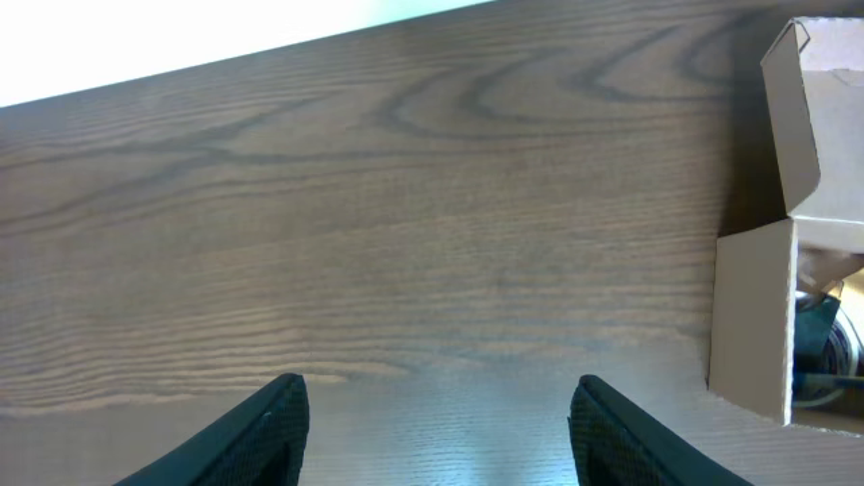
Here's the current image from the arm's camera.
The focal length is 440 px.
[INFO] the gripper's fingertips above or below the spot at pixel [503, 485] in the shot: above
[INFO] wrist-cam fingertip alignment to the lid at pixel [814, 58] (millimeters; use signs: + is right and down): [289, -53]
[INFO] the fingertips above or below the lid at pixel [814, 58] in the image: below
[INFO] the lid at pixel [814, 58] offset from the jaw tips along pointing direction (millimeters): 289
